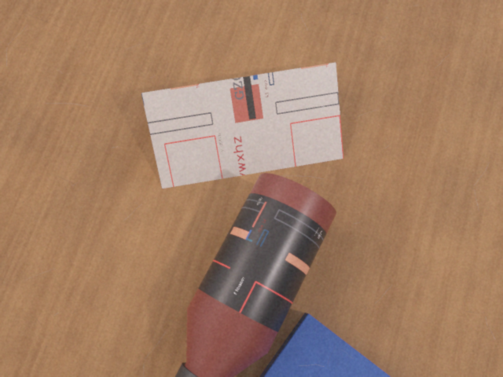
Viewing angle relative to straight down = 14°
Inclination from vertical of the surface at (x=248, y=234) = 59°
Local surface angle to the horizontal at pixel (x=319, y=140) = 32°
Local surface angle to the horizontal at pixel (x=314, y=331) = 0°
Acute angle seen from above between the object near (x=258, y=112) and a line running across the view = 10°
